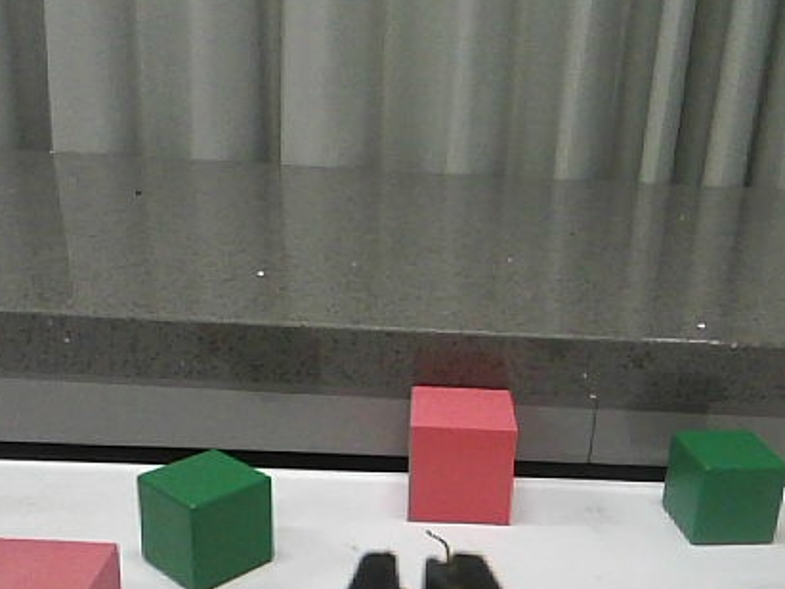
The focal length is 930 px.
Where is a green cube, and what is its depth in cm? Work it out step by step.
Pixel: (205, 505)
Opposite edges: (202, 454), (211, 588)
Apparent size = √((211 − 202)² + (588 − 454)²) = 134 px
Physical size ≈ 6.9 cm
Distance from the camera = focal length × physical size ÷ apparent size = 930 × 6.9 ÷ 134 = 47.9 cm
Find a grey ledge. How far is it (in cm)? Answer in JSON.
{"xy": [115, 297], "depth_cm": 59.1}
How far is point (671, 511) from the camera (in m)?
0.552
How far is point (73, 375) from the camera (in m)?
0.572
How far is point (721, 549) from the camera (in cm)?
52.4
